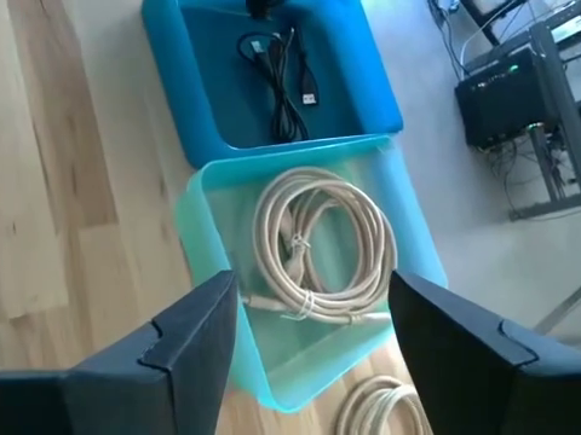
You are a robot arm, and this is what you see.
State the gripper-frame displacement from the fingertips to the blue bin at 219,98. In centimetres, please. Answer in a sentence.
For the jaws to reach the blue bin at 219,98, they need to travel 7.4 cm to the left, 3.0 cm up and 30.6 cm forward.
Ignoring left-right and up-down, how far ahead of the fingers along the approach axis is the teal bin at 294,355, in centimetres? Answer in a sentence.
To be level with the teal bin at 294,355, the gripper must still advance 19.9 cm.
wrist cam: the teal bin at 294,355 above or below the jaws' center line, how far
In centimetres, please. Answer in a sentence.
Measured in the wrist cam image, the teal bin at 294,355's vertical distance from the end effector's aim line is 19.3 cm down.
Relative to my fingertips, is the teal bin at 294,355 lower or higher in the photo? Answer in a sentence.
In the photo, the teal bin at 294,355 appears lower than the fingertips.
